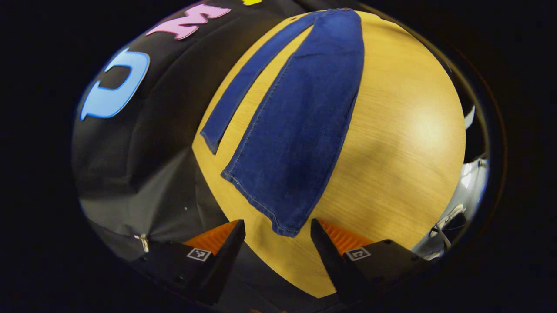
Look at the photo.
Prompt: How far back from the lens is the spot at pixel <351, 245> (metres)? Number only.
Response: 0.073

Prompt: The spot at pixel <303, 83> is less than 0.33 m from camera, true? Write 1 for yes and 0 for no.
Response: 1

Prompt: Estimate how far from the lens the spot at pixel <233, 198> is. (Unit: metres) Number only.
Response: 0.237

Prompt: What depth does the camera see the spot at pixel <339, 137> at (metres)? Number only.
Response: 0.136

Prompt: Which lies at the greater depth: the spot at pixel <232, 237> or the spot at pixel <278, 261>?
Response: spot at pixel <278, 261>

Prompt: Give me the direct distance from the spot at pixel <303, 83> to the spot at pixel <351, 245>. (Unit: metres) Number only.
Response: 0.232

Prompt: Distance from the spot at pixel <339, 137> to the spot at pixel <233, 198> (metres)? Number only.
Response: 0.209

